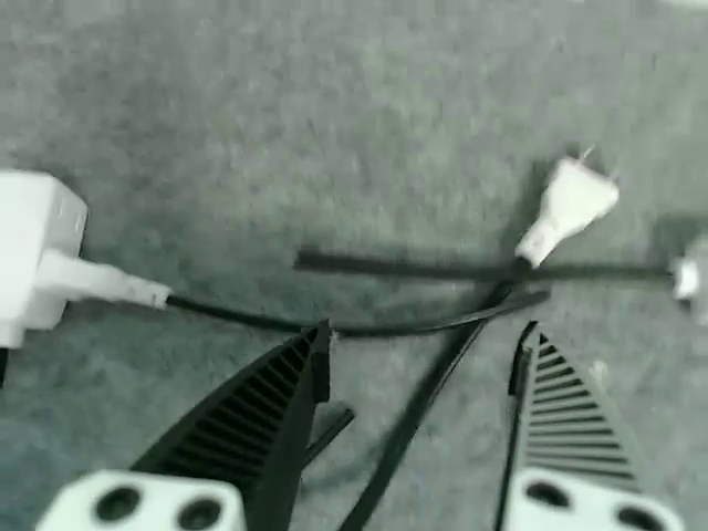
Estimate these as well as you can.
<question>Quick one: depth of the white plug near (570, 204)? Tell me briefly.</question>
<answer>170 millimetres.</answer>
<question>How far away from the viewer does the spot at (129, 189) sit? Tell me briefly.</question>
<answer>The spot at (129, 189) sits about 189 millimetres away.</answer>
<question>Which is closer to the camera if you compare the spot at (279, 181) and the white socket block near (33, 260)? Tell me briefly.</question>
<answer>Pretty sure it's the white socket block near (33, 260).</answer>
<question>How far do you reckon the spot at (341, 165) is from the white socket block near (33, 260)? Tell me briefly.</question>
<answer>That's roughly 107 millimetres.</answer>
<question>At what distance from the camera does the spot at (341, 165) appear? Tell me briefly.</question>
<answer>Approximately 190 millimetres.</answer>
<question>Depth estimate for the spot at (18, 446), please. Tell me briefly.</question>
<answer>It's about 160 millimetres away.</answer>
